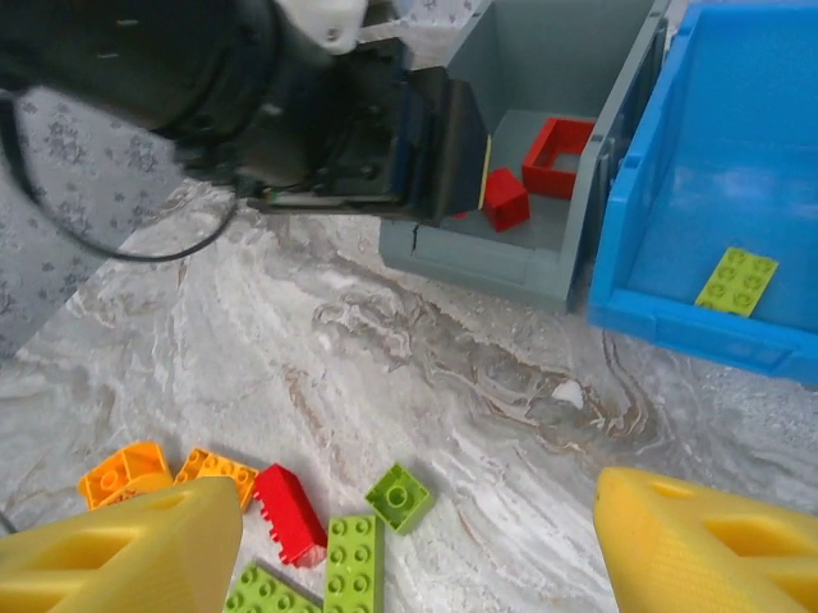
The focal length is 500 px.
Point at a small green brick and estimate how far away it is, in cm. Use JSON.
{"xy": [399, 497], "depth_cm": 32.2}
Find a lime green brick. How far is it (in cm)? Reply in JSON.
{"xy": [353, 590], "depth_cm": 29.0}
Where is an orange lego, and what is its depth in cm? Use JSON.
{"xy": [134, 471], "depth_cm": 35.5}
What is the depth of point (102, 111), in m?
0.138
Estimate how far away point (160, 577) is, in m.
0.067
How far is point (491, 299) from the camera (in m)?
0.402
